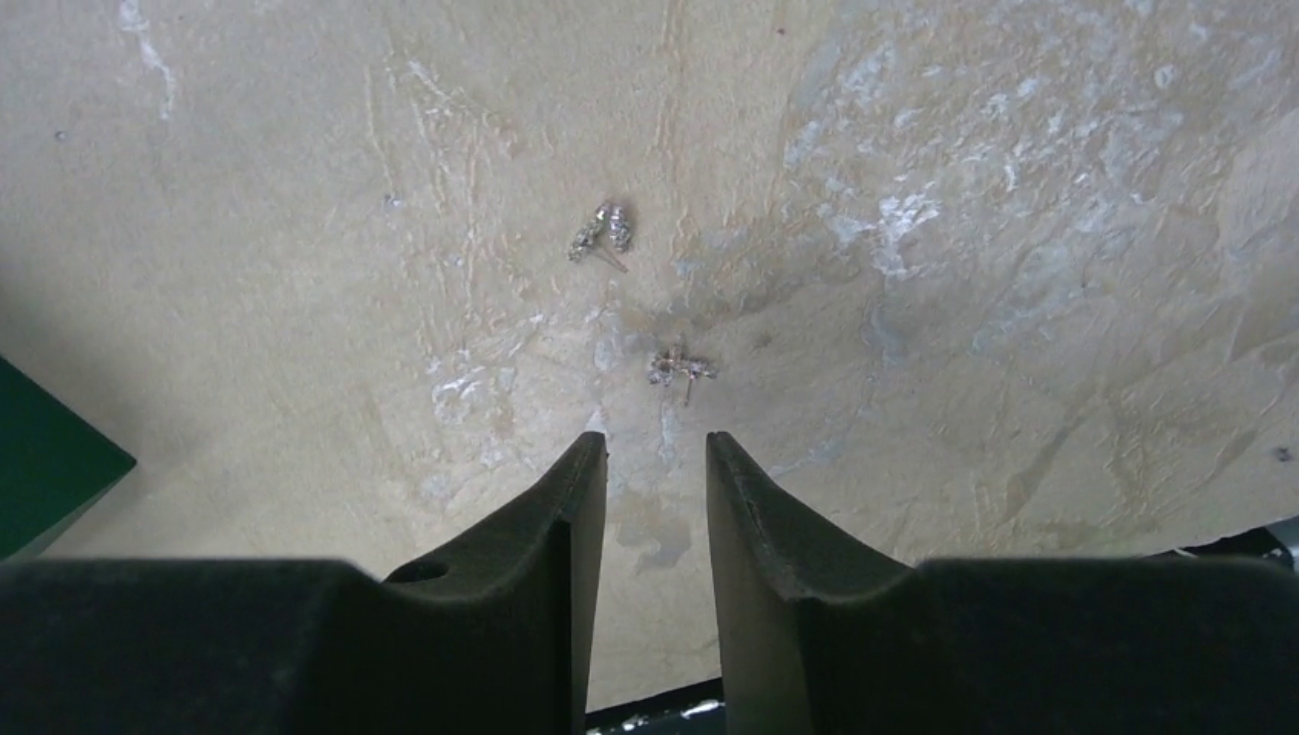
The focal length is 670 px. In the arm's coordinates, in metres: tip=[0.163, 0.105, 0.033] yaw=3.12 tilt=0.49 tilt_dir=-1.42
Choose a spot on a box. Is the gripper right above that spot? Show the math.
Box: pixel (46, 460)
Spot straight below the gripper: (665, 394)
Offset right in the image ≈ -0.169 m
Offset up in the image ≈ -0.020 m
Image right, in the arm's axes = (cos(yaw), sin(yaw)) = (cos(3.12), sin(3.12)) = (-1.000, 0.022)
Image up, in the arm's axes = (-sin(yaw), cos(yaw)) = (-0.022, -1.000)
Move = offset right * image right + offset up * image up = -0.169 * (-1.000, 0.022) + (-0.020) * (-0.022, -1.000) = (0.169, 0.016) m
Goal = tip + move = (0.163, 0.105) + (0.169, 0.016) = (0.332, 0.121) m
Distance to move = sqrt(0.169^2 + 0.016^2) = 0.170 m
Lined up (within 0.02 m)? 0.170 >= 0.02, so no
